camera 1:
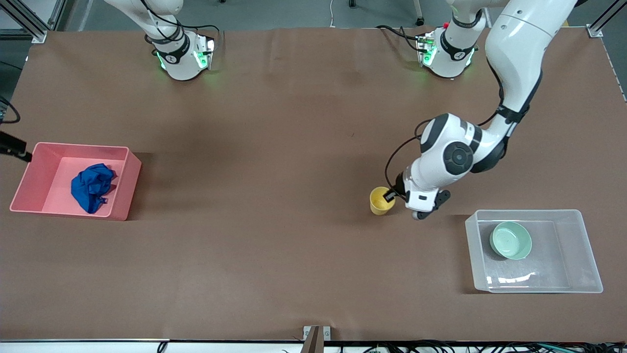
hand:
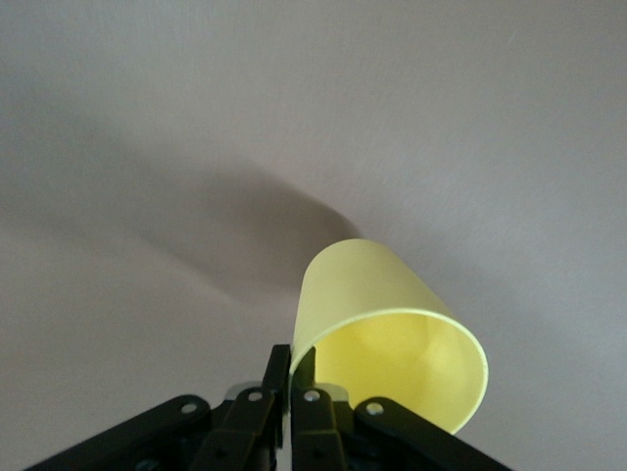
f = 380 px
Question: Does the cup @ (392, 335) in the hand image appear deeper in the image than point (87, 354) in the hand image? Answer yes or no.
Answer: no

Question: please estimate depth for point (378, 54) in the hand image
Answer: 7.9 in

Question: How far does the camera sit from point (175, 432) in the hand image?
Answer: 4.0 in

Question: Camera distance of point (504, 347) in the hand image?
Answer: 10.9 in

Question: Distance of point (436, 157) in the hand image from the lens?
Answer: 8.8 in

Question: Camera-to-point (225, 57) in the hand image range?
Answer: 7.7 in

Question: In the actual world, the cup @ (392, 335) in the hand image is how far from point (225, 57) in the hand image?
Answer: 6.6 in

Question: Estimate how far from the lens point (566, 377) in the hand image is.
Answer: 11.5 in

